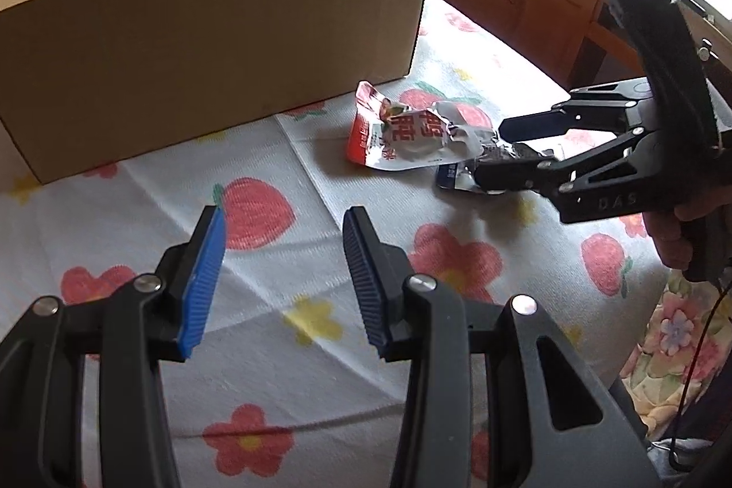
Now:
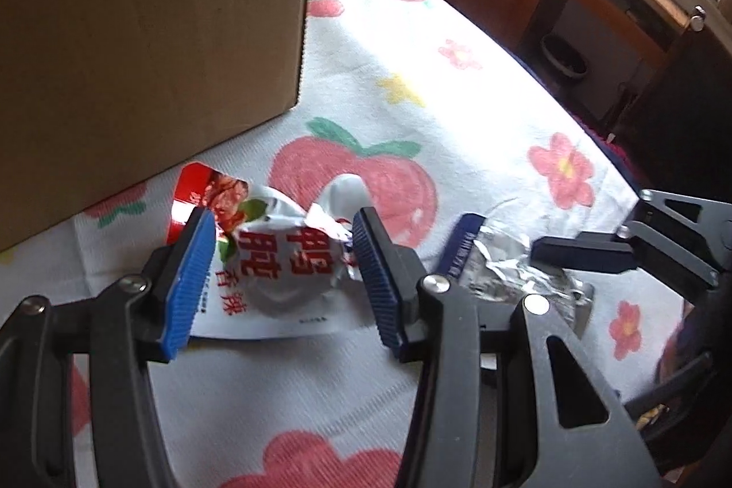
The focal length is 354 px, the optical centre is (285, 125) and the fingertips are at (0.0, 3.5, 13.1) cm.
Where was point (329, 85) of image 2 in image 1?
[425, 67]
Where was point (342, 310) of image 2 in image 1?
[450, 156]
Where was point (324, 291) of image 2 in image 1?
[439, 148]
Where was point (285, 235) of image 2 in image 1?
[418, 115]
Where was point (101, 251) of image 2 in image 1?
[299, 131]
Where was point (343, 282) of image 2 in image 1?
[449, 144]
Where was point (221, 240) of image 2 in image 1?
[380, 123]
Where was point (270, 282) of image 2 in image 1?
[409, 142]
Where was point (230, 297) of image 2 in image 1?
[386, 151]
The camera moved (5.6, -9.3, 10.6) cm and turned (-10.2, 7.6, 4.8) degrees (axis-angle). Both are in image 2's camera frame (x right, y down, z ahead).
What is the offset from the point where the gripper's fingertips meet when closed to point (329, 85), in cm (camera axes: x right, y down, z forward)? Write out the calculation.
Match in image 1: (425, 67)
Lens distortion: too large to triangulate
Depth ≈ 19.6 cm
Right of the camera = (x - centre x) × depth / focal length = (329 - 285) × 19.6 / 354 = 2.4 cm
Down from the camera = (y - centre y) × depth / focal length = (85 - 125) × 19.6 / 354 = -2.2 cm
From the fingertips = (right, down, depth) - fingertips = (2.4, -2.2, 19.6) - (0.0, 3.5, 13.1) = (2.4, -5.7, 6.5) cm
Would the fingertips close on that exact spot? no
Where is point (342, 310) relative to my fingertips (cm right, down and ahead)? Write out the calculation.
Match in image 1: (450, 156)
Lens distortion: too large to triangulate
Depth ≈ 11.4 cm
Right of the camera ≈ 2.1 cm
Down from the camera ≈ 6.7 cm
From the fingertips = (right, down, depth) - fingertips = (2.1, 6.7, 11.4) - (0.0, 3.5, 13.1) = (2.1, 3.2, -1.7) cm
Would the fingertips close on that exact spot? no
